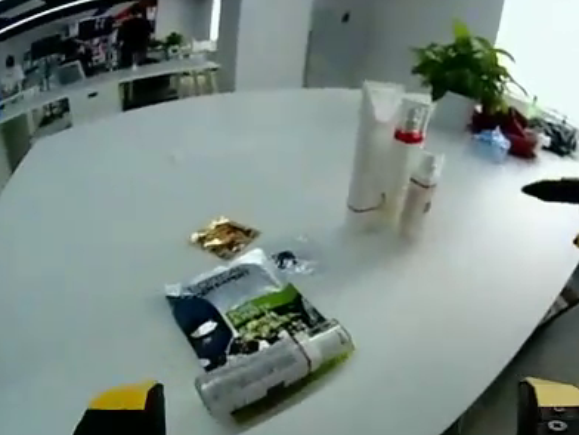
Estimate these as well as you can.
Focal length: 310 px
How far is point (338, 386) from where the picture was taken? Report lengths in inches.
=> 8.5
which is deeper point (169, 9) or point (318, 144)
=> point (169, 9)
Who is nearer to the camera, point (476, 17) or point (310, 51)?
=> point (476, 17)
What's the depth to point (300, 404)? Report lengths in inches.
=> 8.0
Give the depth of point (440, 204) relative to the camera. Report lengths in inches.
=> 18.6
I'd like to know the distance between point (440, 204) and point (310, 51). Report lengths in inches.
=> 136.7
